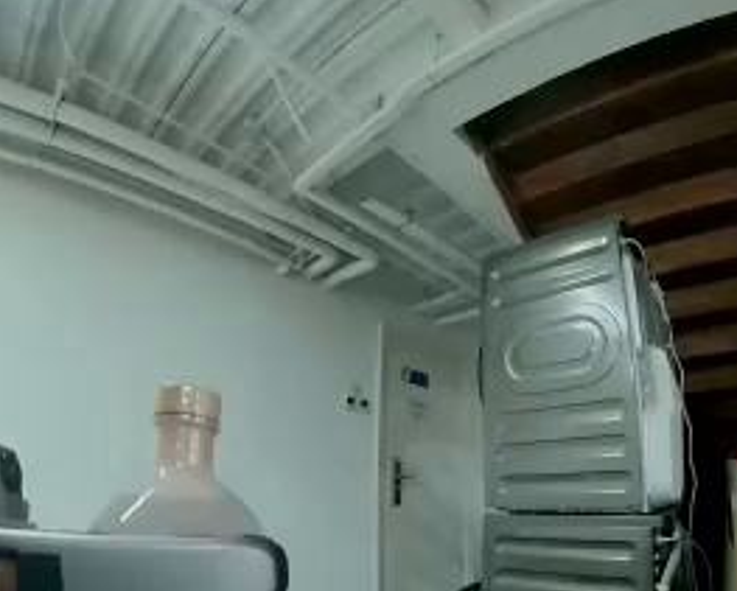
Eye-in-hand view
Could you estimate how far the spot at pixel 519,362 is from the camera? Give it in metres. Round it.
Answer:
Approx. 1.2m
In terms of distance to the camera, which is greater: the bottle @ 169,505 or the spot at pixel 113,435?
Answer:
The spot at pixel 113,435
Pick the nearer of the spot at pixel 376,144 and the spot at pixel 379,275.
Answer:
The spot at pixel 376,144
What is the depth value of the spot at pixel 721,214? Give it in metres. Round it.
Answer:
Approx. 1.5m
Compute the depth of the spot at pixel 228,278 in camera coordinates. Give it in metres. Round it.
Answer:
Approx. 2.4m
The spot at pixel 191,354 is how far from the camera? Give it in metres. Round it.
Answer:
Approx. 2.2m
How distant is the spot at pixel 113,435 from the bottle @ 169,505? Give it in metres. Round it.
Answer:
Approx. 2.0m
